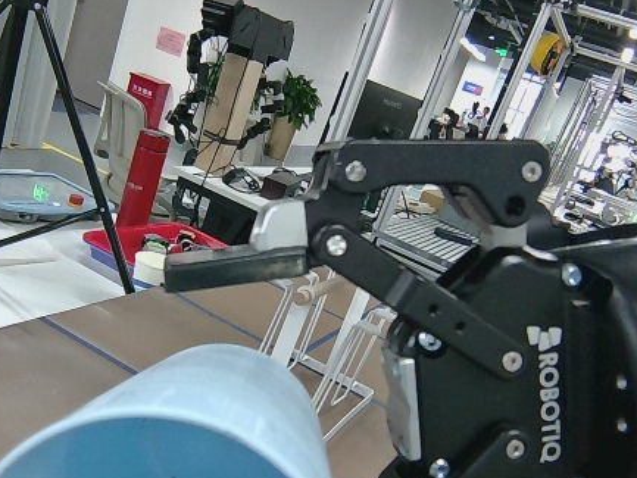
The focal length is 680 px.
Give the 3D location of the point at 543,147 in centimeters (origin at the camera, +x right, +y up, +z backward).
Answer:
(6.0, 2.4, -18.7)

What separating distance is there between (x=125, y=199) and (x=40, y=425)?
0.84 m

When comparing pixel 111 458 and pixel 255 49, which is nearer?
pixel 111 458

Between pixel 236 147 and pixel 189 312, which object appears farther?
pixel 236 147

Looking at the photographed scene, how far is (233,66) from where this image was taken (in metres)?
2.17

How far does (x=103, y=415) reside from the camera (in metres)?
0.12

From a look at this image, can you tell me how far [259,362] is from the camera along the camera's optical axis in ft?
0.60

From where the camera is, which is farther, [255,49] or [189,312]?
[255,49]

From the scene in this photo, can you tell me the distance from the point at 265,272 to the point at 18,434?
0.51 m

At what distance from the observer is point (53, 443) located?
149 millimetres

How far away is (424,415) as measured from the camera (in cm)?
18.9

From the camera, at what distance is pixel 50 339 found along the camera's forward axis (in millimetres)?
761

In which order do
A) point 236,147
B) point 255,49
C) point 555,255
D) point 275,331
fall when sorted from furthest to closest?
point 236,147, point 255,49, point 275,331, point 555,255

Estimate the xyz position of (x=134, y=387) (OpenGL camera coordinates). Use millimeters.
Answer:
(-39, -31, -140)

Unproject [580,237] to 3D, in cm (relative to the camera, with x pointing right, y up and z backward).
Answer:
(8.0, 0.0, -21.4)

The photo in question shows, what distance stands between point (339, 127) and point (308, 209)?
1.19 metres

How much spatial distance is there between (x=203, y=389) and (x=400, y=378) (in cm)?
6.8

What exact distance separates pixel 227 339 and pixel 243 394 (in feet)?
2.62

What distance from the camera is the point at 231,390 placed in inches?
5.72

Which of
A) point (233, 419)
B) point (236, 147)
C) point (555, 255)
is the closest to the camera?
point (233, 419)

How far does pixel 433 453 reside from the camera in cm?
19.1

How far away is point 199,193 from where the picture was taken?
2.24m
